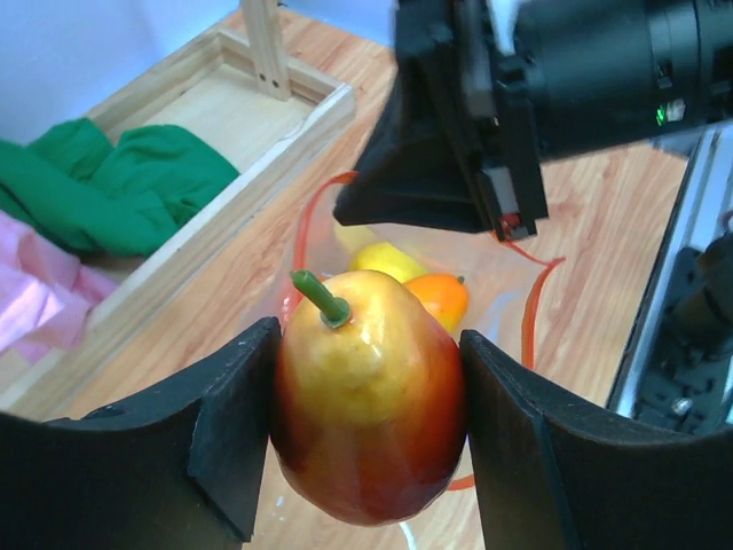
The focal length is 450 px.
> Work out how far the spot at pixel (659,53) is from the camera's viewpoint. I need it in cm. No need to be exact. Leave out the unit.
13
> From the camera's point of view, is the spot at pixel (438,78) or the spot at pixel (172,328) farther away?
spot at pixel (172,328)
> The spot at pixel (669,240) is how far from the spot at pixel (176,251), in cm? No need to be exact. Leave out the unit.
54
